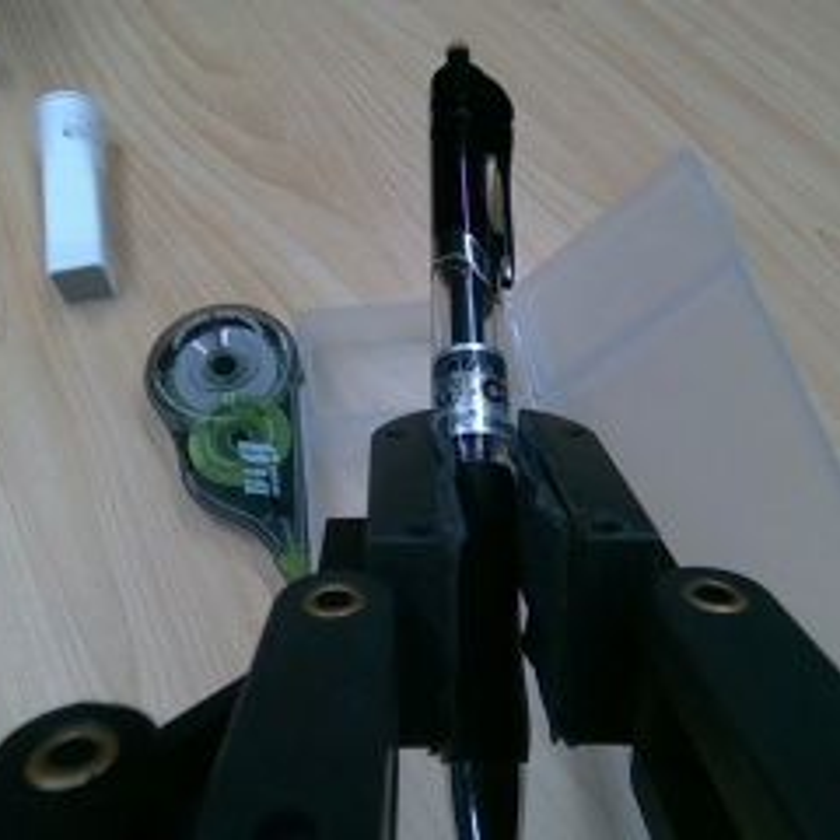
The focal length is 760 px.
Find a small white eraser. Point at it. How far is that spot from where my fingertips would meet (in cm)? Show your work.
Where the fingertips would meet: at (471, 464), depth: about 11.2 cm
Small white eraser: at (78, 194), depth: about 27.2 cm
Ahead = object depth - fingertip depth = 27.2 - 11.2 = 16.0 cm
Right of the fingertips: about -12.8 cm
Down from the fingertips: about -8.7 cm
Total distance = sqrt(ahead^2 + right^2 + down^2) = sqrt(16.0^2 + (-12.8)^2 + (-8.7)^2) = 22.3 cm
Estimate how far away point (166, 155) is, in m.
0.314
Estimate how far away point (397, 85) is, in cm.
34.1
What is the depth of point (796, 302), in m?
0.283
